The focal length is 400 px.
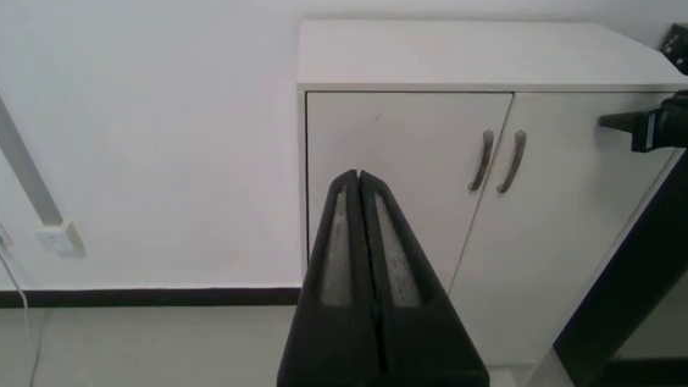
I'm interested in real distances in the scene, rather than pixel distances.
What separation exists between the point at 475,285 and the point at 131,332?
77.6cm

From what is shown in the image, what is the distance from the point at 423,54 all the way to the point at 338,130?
151mm

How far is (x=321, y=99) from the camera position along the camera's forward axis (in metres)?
0.401

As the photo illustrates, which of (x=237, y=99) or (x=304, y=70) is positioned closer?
(x=304, y=70)

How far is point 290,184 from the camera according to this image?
768 mm

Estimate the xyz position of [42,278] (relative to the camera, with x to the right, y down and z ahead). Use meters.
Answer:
(-0.694, 0.196, 0.876)

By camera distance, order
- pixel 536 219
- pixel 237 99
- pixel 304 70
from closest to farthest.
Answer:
pixel 304 70
pixel 536 219
pixel 237 99

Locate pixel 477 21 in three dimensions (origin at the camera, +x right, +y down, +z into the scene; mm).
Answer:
(198, -257, 610)

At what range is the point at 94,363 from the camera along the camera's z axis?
2.791 ft

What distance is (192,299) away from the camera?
0.944 meters

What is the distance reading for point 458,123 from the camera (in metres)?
0.441

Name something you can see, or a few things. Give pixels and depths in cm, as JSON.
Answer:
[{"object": "cabinet", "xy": [406, 172], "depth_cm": 47.2}]

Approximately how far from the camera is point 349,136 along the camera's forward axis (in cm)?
43.1

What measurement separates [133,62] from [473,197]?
1.777 ft

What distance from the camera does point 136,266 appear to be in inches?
34.49

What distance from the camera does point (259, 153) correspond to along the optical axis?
0.726m

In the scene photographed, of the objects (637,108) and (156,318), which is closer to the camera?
(637,108)

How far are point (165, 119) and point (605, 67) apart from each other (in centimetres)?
63.5
